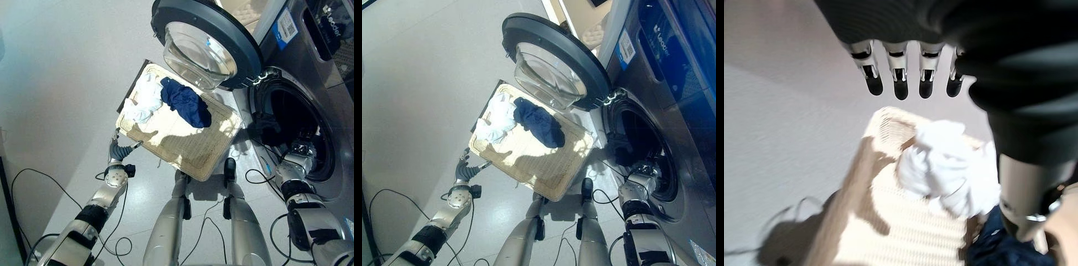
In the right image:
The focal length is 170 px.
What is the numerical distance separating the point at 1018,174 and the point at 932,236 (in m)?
0.27

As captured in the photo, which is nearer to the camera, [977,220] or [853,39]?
[853,39]

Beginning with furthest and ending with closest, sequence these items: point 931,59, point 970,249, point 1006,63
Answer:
1. point 970,249
2. point 931,59
3. point 1006,63

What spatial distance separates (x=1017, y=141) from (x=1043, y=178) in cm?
2.1

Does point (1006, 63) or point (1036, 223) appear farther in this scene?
point (1036, 223)

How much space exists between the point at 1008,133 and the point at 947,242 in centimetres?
30.2

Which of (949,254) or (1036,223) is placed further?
(949,254)

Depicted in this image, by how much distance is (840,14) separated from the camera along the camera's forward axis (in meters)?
0.07

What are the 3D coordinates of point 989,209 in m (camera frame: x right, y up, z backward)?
(0.146, -0.114, -0.298)

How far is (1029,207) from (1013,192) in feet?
0.04

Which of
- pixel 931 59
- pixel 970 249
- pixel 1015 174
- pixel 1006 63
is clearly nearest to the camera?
pixel 1006 63

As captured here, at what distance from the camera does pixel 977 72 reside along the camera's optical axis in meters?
0.06

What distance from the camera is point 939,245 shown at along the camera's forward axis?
0.30 metres

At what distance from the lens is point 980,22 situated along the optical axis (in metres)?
0.05

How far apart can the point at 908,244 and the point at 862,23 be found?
302mm

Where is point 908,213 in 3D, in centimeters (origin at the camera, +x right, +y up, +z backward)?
(0.7, -12.4, -30.4)

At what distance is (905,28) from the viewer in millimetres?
71

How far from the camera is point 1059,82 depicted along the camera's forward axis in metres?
0.05

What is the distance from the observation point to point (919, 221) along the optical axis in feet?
1.00

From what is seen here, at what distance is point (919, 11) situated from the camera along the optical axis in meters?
0.06

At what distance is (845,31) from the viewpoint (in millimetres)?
76

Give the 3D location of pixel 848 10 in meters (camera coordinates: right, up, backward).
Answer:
(-0.022, 0.051, -0.067)

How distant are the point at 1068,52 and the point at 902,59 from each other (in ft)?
0.41
